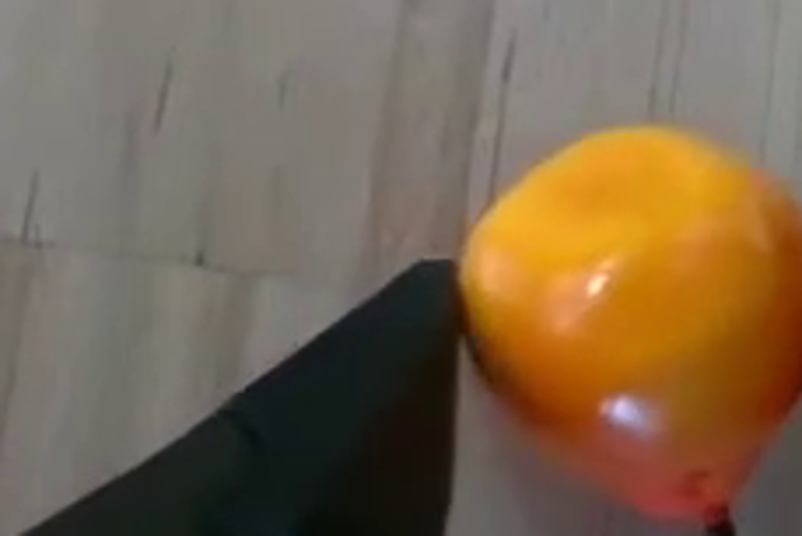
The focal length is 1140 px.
Prompt: Could you tell me whether the small round orange fruit located at (646, 285) would fit into a gap 10 millimetres wide? (yes/no)
Response: No.

Prompt: From this vantage point, how far off is the small round orange fruit located at (646, 285)? No need to be exact. Write numbers in words.
Response: Ninety-one millimetres.

